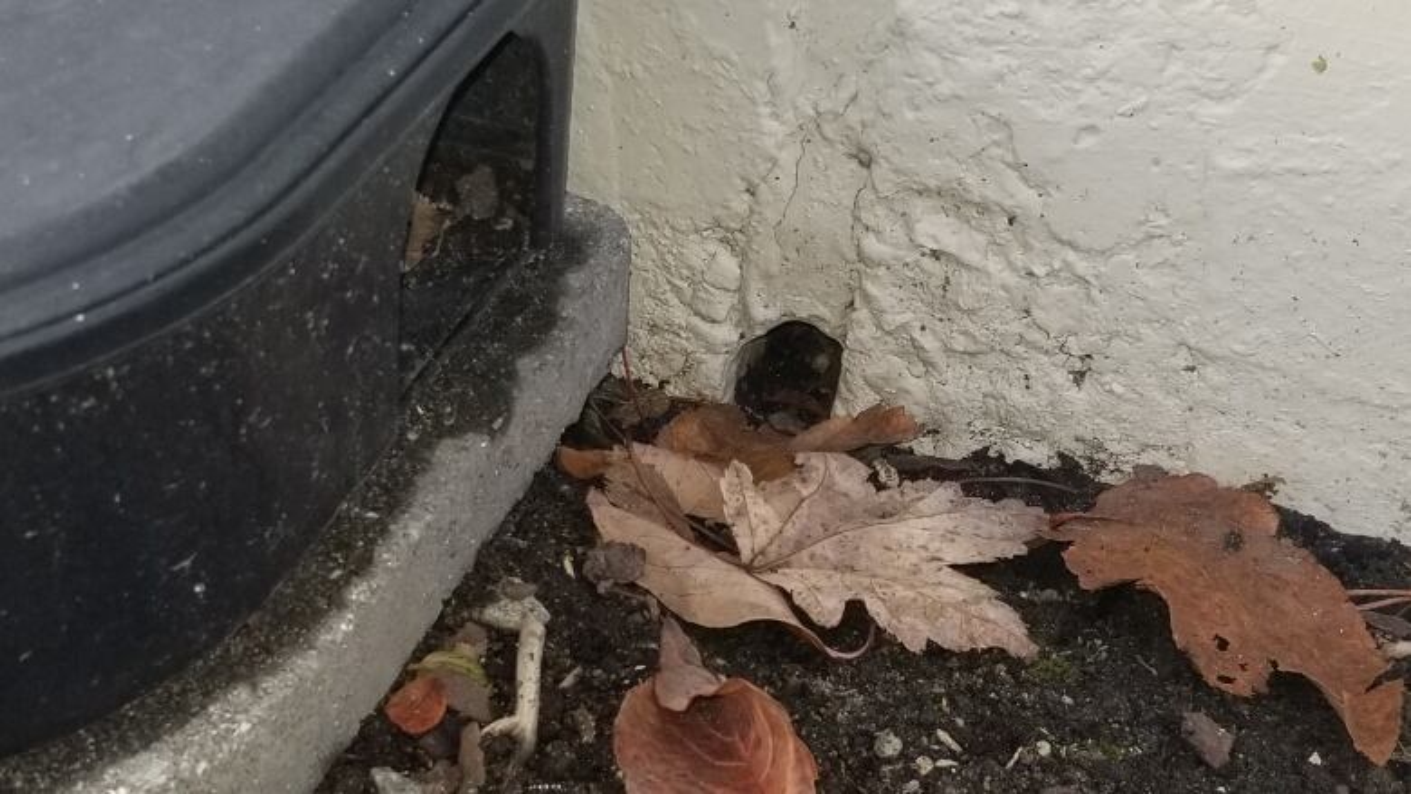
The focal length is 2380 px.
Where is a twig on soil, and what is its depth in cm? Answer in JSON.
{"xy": [523, 668], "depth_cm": 51.7}
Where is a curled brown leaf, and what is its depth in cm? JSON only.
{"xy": [1236, 594], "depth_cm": 52.7}
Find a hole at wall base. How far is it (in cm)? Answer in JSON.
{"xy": [789, 375], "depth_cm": 61.3}
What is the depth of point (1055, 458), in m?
0.576
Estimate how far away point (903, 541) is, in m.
0.530
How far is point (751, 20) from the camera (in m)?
0.525
